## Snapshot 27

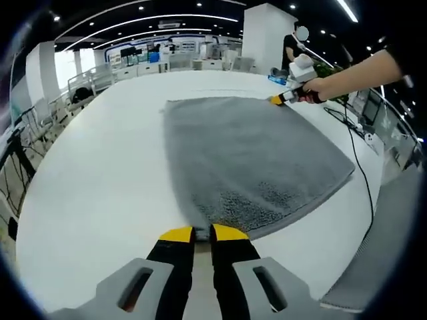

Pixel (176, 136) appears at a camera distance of 23.1 centimeters.
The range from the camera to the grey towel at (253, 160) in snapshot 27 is 18.9 centimeters.
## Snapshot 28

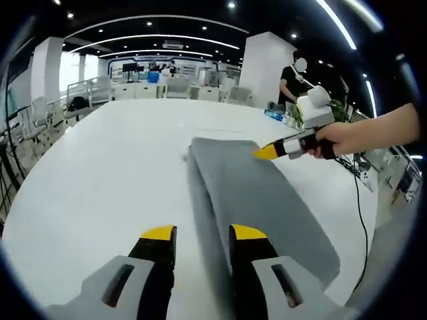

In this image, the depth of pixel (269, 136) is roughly 51.7 centimeters.
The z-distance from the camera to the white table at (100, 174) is 20.0 centimeters.
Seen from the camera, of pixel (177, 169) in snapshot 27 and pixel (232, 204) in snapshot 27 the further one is pixel (177, 169) in snapshot 27.
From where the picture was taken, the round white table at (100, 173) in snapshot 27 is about 16.2 centimeters away.
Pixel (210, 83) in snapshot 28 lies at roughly 312.4 centimeters from the camera.
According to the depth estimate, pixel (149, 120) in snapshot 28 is 45.2 centimeters from the camera.
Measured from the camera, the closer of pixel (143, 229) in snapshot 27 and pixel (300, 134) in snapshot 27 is pixel (143, 229) in snapshot 27.
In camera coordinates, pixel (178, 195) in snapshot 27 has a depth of 15.0 centimeters.
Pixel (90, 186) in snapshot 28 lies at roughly 17.1 centimeters from the camera.
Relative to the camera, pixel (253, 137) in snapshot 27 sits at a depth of 23.3 centimeters.
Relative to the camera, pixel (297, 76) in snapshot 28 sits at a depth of 123.1 centimeters.
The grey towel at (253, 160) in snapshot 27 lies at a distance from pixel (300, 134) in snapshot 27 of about 16.5 centimeters.
